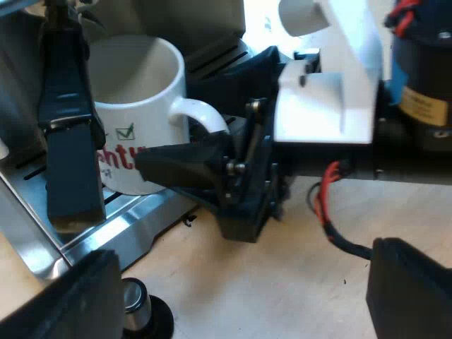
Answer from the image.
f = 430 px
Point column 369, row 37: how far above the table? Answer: 0.214 metres.
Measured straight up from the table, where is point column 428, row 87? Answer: 0.216 metres.
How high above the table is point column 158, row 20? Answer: 0.115 metres.
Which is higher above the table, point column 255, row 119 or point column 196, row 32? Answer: Point column 255, row 119.
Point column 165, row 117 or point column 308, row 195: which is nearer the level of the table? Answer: Point column 308, row 195.
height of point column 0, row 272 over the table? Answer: 0.000 metres.
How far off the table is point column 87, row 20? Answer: 0.174 metres.
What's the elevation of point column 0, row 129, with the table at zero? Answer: 0.093 metres.
